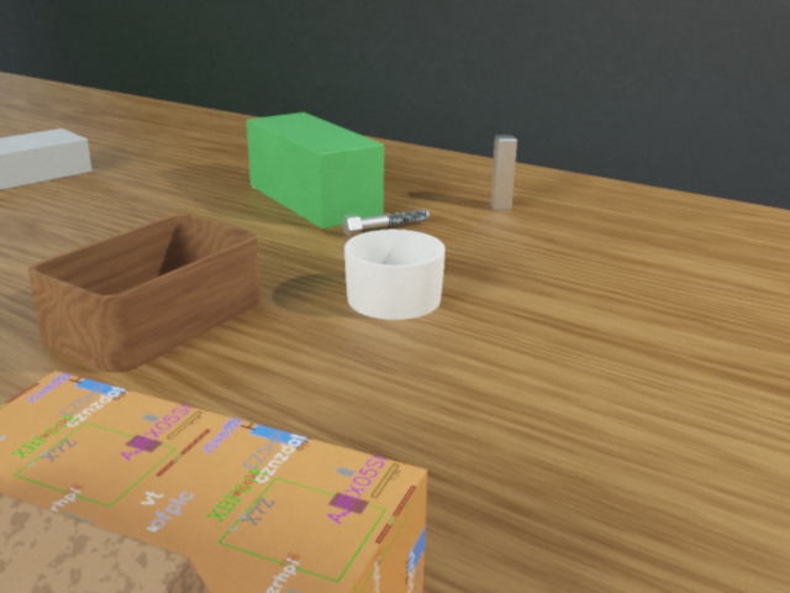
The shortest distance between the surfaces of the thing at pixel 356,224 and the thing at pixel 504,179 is 0.06 m.
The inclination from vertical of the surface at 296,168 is 0°.
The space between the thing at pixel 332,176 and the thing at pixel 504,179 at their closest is 0.08 m.
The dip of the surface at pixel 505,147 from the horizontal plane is 89°.
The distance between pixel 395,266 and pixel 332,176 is 0.14 m.
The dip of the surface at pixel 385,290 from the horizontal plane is 88°.
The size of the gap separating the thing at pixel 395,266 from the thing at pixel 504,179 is 0.14 m.
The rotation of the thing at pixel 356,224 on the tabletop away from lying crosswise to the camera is 24°.
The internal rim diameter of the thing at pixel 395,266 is 0.05 m.
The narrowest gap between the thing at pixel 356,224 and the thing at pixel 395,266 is 0.07 m.
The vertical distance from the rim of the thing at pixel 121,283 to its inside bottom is 0.03 m.
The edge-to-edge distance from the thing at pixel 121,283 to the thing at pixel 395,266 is 0.04 m.
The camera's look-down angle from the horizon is 25°.
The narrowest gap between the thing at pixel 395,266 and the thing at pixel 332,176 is 0.09 m.
